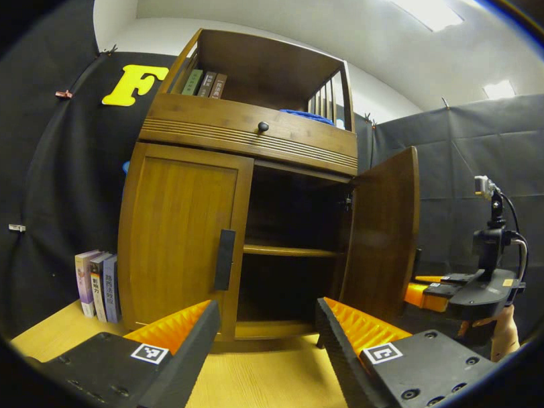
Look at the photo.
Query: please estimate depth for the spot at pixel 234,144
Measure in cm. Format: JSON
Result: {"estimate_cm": 47}
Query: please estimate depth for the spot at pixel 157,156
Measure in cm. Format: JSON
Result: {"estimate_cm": 42}
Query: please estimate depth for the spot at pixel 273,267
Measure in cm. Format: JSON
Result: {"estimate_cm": 85}
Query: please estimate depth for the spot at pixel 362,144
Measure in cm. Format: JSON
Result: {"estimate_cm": 133}
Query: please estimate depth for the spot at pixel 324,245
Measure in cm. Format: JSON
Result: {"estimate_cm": 65}
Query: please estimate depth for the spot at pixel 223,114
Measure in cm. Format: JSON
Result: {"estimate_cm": 47}
